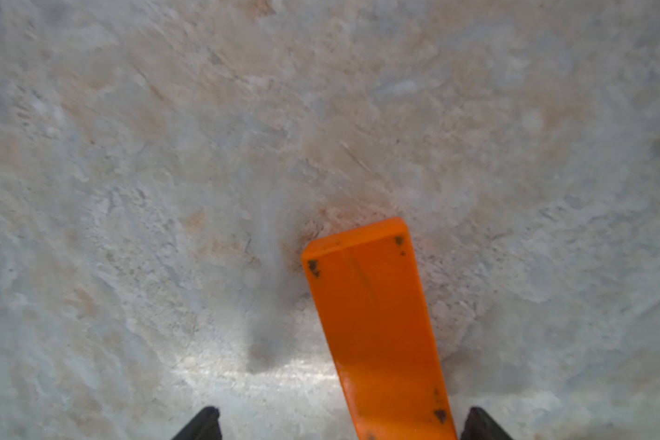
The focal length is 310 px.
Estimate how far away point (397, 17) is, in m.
0.081
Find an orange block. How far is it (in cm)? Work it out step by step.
Pixel: (360, 264)
Endpoints: (342, 387), (438, 360)
Size in pixels = √((438 - 342)² + (387 - 360)²) = 100 px
Physical size ≈ 2.9 cm
Distance = focal length · physical size / size in pixels = 310 · 2.9 / 100 = 9.0 cm
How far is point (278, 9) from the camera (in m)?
0.082
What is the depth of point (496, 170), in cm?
8.8
